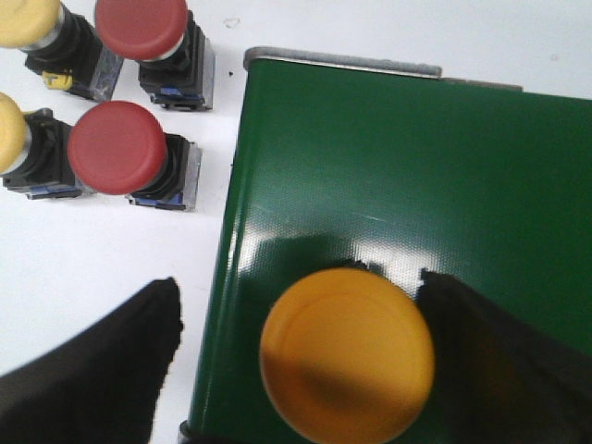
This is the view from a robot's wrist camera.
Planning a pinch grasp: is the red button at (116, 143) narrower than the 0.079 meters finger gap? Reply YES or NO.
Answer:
YES
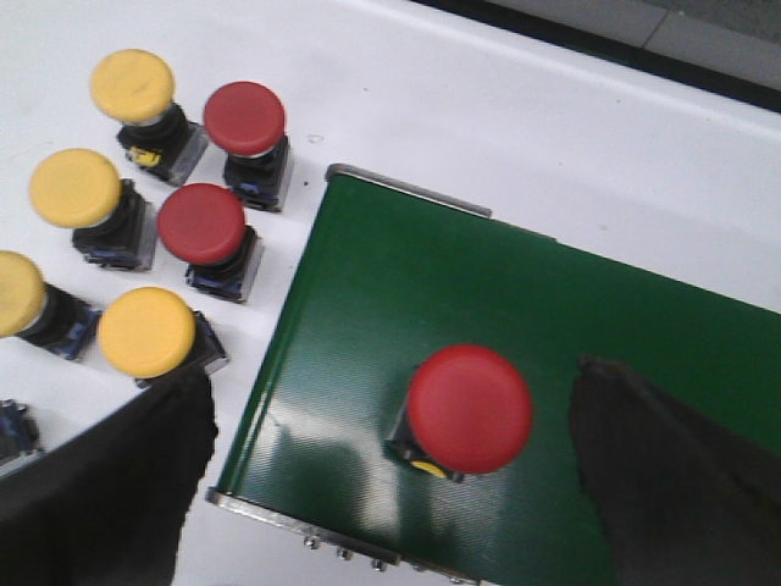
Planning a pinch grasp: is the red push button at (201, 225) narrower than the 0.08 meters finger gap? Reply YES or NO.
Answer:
YES
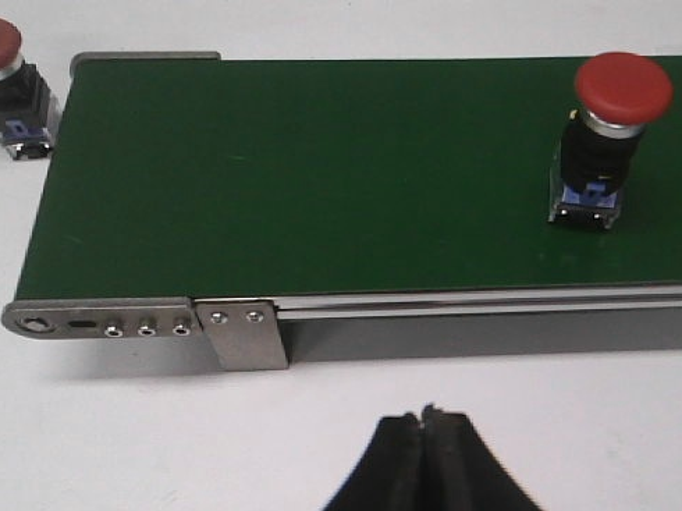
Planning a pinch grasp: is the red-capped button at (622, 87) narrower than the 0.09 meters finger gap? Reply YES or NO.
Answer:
YES
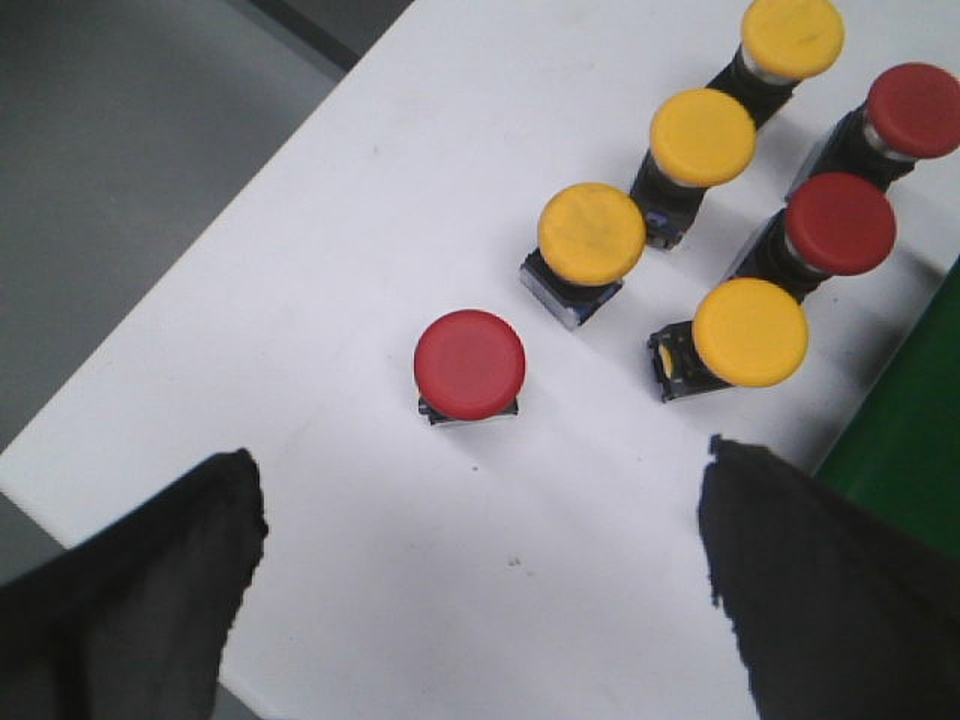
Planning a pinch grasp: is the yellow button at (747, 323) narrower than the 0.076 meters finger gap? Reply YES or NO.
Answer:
YES
